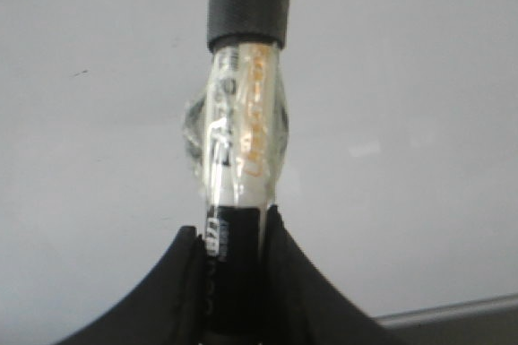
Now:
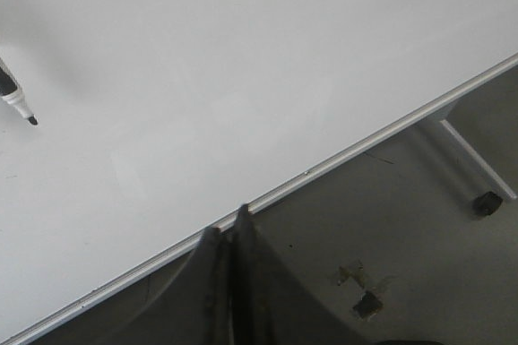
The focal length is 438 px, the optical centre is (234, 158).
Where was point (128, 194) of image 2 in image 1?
[335, 251]
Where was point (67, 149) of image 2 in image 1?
[291, 190]
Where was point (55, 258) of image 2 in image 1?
hidden
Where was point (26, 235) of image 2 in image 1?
hidden
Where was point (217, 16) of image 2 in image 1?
out of view
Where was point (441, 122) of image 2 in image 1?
out of view
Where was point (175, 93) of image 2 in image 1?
[436, 157]
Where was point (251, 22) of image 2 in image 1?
out of view
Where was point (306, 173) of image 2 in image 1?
out of view
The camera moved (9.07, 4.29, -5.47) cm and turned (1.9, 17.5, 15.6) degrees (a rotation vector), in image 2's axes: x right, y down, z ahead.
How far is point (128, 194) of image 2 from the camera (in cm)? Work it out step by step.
In image 1: (335, 251)
Lens distortion: small
Corrected for the turn = (335, 251) rotated by (-1.9, -17.5, -15.6) degrees = (224, 251)
Disparity in x = 224 − 128 = 96 px
Pixels from centre = 224 − 234 = -10 px
Depth = (focal length × move right − pixels from centre × move ahead) ÷ disparity = (438 × 9.07 − (-10) × (-5.47)) ÷ 96 = (3972.66 − 54.7) ÷ 96 = 3917.96 ÷ 96 = 40.8 cm
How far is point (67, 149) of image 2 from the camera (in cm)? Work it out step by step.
In image 1: (291, 190)
Lens distortion: small
Corrected for the turn = (291, 190) rotated by (-1.9, -17.5, -15.6) degrees = (166, 206)
Disparity in x = 166 − 67 = 99 px
Pixels from centre = 166 − 234 = -68 px
Depth = (focal length × move right − pixels from centre × move ahead) ÷ disparity = (438 × 9.07 − (-68) × (-5.47)) ÷ 99 = (3972.66 − 371.96) ÷ 99 = 3600.7 ÷ 99 = 36.4 cm
